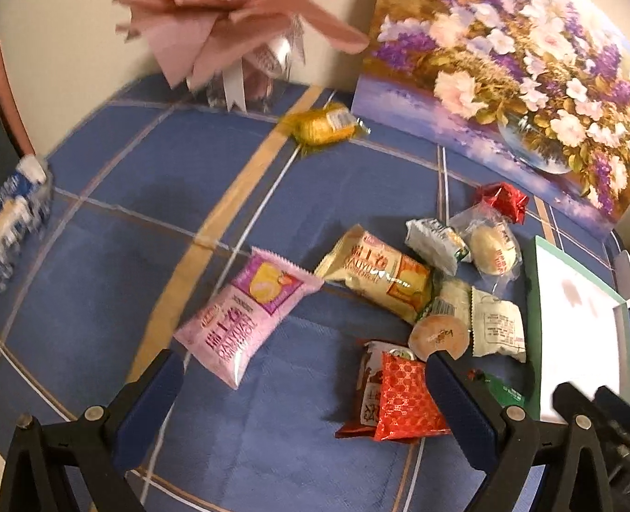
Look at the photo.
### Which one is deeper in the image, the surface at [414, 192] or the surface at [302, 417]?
Of the surface at [302, 417] and the surface at [414, 192], the camera is farther from the surface at [414, 192].

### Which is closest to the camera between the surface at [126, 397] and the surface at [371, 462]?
Comparing the surface at [126, 397] and the surface at [371, 462], the smaller distance from the camera belongs to the surface at [126, 397].

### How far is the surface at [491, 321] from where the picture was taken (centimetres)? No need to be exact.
From the lens, the surface at [491, 321] is about 22 centimeters away.

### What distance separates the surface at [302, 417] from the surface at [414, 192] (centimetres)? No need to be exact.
The segment joining the surface at [302, 417] and the surface at [414, 192] has a length of 28 centimeters.

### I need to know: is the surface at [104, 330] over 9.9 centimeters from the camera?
Yes.

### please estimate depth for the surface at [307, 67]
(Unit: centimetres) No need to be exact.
The surface at [307, 67] has a depth from the camera of 43 centimeters.

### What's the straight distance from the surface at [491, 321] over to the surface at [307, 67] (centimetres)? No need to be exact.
The vector from the surface at [491, 321] to the surface at [307, 67] has a length of 49 centimeters.

